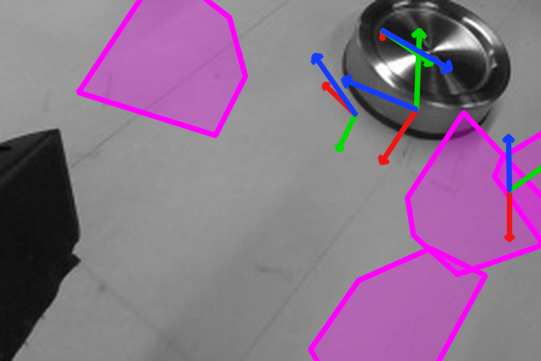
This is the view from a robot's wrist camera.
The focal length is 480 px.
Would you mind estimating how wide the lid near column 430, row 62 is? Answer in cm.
6.7

